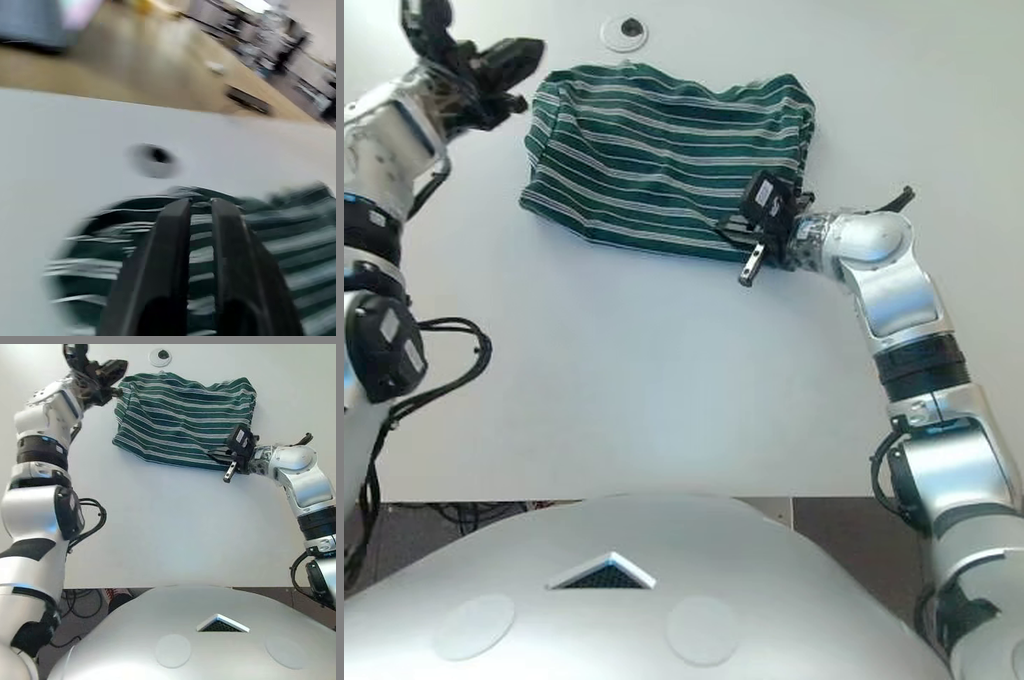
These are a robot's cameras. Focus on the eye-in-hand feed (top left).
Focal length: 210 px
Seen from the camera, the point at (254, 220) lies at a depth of 211 mm.
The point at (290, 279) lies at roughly 174 mm from the camera.
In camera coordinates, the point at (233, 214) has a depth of 72 mm.
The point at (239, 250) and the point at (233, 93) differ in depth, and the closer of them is the point at (239, 250).
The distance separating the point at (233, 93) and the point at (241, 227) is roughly 518 mm.
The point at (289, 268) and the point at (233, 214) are 163 mm apart.
